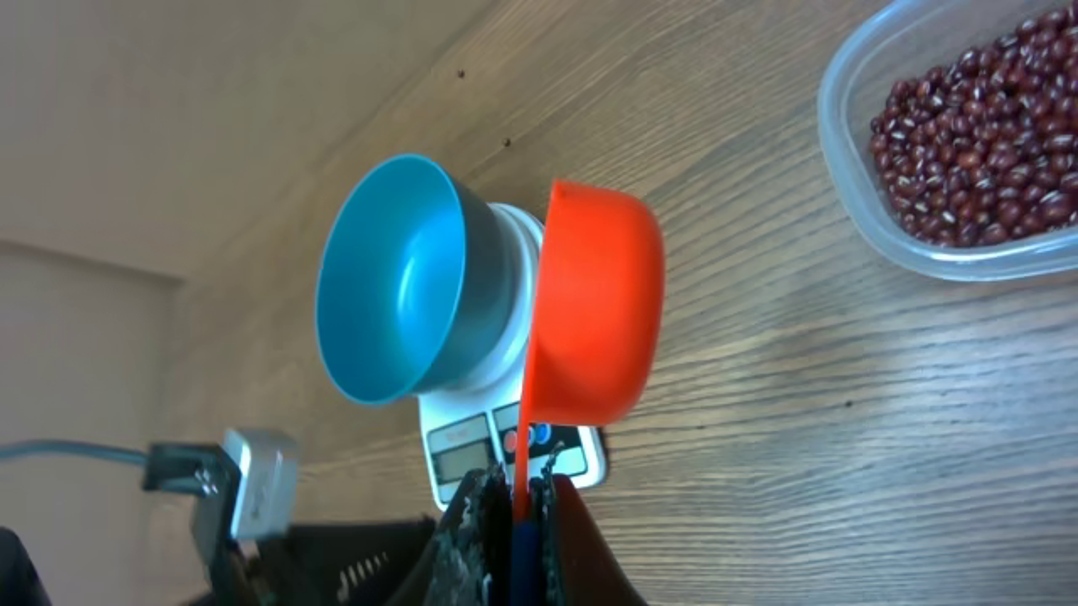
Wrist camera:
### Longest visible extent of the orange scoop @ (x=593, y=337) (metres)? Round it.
0.05 m

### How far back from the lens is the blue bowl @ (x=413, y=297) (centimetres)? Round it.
43 cm

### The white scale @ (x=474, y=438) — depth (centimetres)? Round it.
39 cm

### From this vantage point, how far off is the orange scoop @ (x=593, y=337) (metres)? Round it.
0.12 m

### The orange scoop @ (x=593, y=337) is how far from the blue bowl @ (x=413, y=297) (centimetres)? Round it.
34 cm

